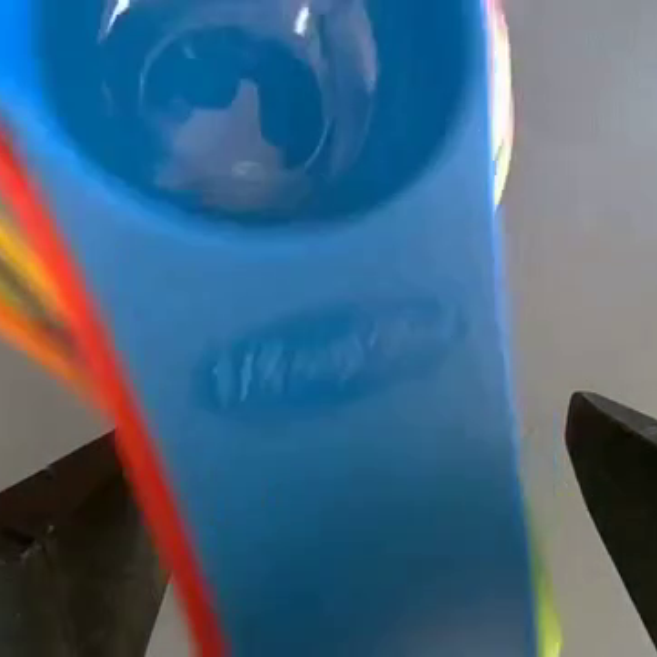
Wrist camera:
Am I, at my fingertips, closer than 2 centimeters to the blue handle seen at (349,438)?
no
